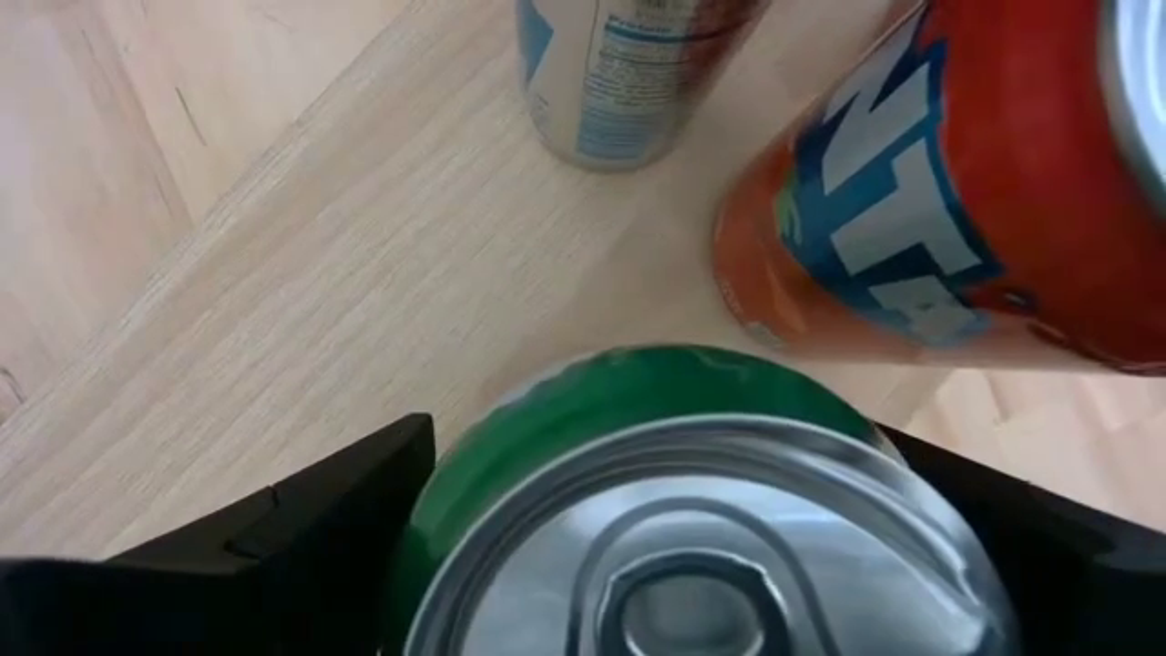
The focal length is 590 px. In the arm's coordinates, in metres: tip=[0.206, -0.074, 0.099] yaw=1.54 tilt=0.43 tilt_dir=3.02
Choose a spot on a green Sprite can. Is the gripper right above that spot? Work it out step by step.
Green Sprite can: pixel (675, 511)
Going straight down, the gripper lands at: (636, 432)
Gap right in the image ≈ -0.003 m
Gap up in the image ≈ -0.004 m
Image right, in the arm's axes = (cos(yaw), sin(yaw)) = (cos(1.54), sin(1.54)) = (0.031, 1.000)
Image up, in the arm's axes = (-sin(yaw), cos(yaw)) = (-1.000, 0.031)
Move = gap right * image right + gap up * image up = -0.003 * (0.031, 1.000) + (-0.004) * (-1.000, 0.031) = (0.004, -0.003) m
New position = tip + move = (0.206, -0.074) + (0.004, -0.003) = (0.210, -0.077) m
Length of the move = sqrt(0.004^2 + (-0.003)^2) = 0.005 m
Lined up (within 0.02 m)? 0.005 < 0.02, so yes
